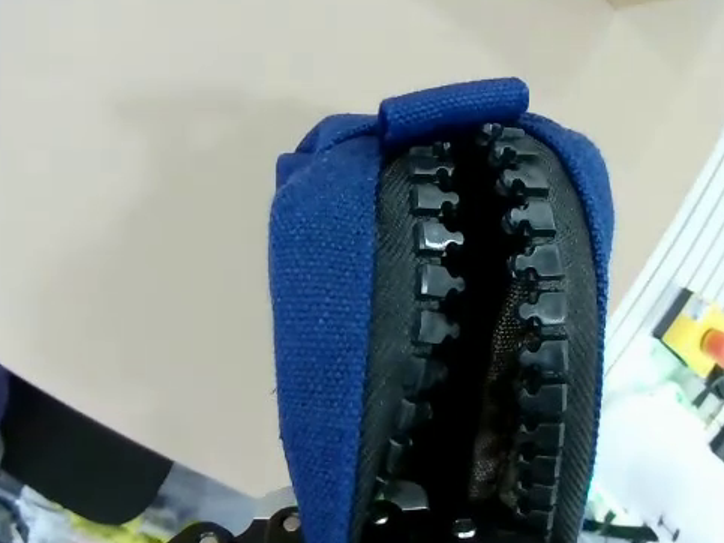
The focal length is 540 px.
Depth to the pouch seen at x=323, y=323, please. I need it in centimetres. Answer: The pouch seen at x=323, y=323 sits about 8.9 centimeters away.
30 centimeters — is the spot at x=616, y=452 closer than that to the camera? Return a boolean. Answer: False
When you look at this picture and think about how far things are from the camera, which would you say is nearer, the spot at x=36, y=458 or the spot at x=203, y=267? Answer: The spot at x=203, y=267 is closer.
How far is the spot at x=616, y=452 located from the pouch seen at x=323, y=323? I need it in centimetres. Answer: Roughly 60.1 centimeters in a straight line.
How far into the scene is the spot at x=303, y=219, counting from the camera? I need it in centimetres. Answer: Depth: 9.2 centimeters.
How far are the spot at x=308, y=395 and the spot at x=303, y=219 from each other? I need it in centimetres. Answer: About 3.0 centimeters.
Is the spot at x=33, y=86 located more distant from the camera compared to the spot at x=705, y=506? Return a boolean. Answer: False
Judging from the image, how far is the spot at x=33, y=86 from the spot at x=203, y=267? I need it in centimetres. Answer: I get 16.7 centimeters.
